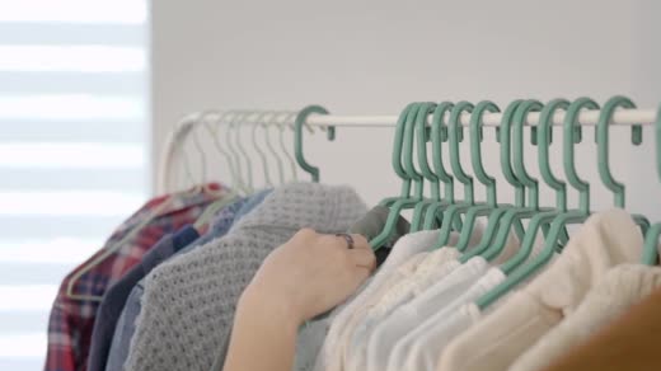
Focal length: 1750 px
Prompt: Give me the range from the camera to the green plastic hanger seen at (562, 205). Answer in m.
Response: 1.64 meters

